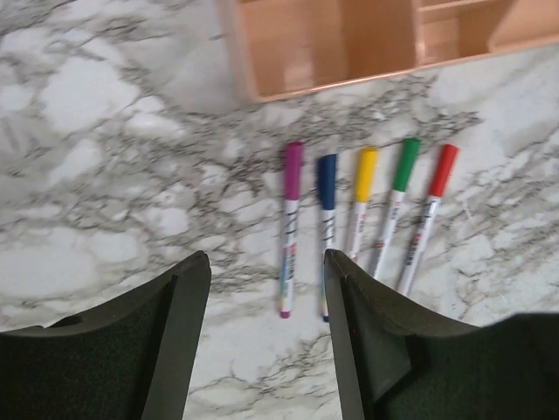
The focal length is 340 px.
- axial distance tip to the red cap at pixel (449, 153): 13 cm
- the green-capped pen at pixel (410, 149) separation from fingertips: 17 cm
